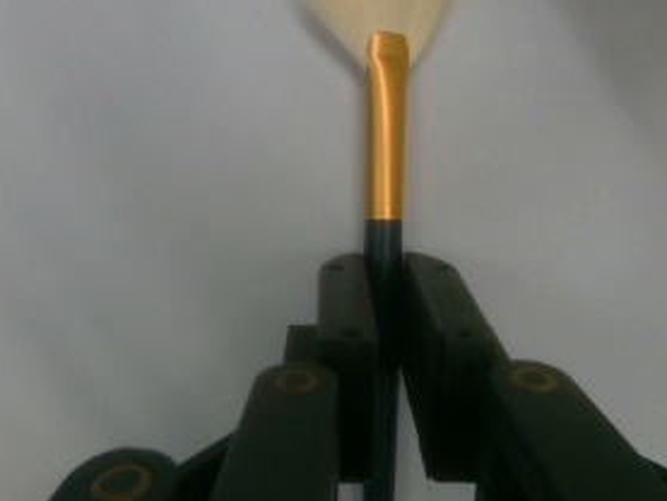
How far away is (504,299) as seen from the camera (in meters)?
0.115

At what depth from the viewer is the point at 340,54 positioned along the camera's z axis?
107 mm

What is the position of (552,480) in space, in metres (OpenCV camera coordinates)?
(0.021, 0.022, 0.050)

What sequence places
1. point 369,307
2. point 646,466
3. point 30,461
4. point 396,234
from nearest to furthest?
point 646,466 < point 369,307 < point 396,234 < point 30,461

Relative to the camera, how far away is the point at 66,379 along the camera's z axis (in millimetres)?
119

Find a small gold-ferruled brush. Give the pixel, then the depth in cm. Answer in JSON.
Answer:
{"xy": [384, 126], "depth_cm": 9.8}

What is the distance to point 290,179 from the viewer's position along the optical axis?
114 mm

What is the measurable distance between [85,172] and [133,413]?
0.182ft

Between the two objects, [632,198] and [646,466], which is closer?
[646,466]

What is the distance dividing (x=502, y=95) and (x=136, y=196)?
82mm

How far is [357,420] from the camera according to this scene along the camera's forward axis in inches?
2.86

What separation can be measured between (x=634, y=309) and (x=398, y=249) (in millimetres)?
58

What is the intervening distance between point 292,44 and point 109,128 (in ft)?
0.142

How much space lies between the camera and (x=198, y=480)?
61 mm

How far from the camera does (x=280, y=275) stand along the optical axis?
11.6 cm

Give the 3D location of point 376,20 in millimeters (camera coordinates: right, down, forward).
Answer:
(7, -39, 90)

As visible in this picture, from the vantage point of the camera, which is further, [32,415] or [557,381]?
[32,415]

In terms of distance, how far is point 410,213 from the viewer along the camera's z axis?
0.369 ft
